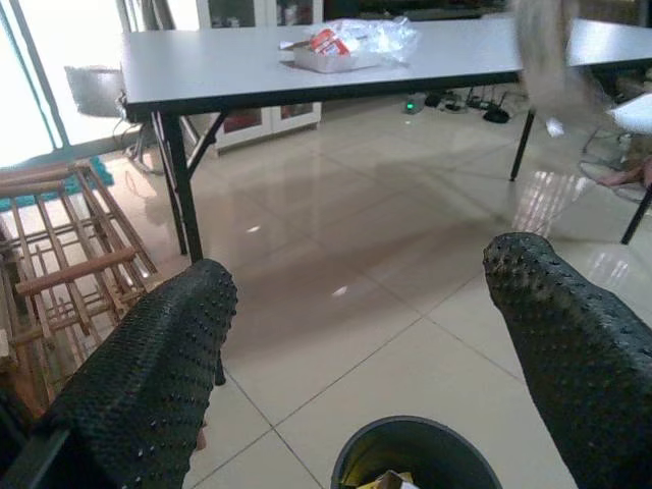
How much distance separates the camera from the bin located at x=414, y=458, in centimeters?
Around 73.7cm.
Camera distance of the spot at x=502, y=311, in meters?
That's 0.094m.
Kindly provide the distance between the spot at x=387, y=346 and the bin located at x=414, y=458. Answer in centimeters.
Best guess: 41.0cm.
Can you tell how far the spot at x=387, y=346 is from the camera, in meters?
1.134m from the camera.
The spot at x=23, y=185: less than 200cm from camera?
yes
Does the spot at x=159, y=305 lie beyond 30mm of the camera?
yes
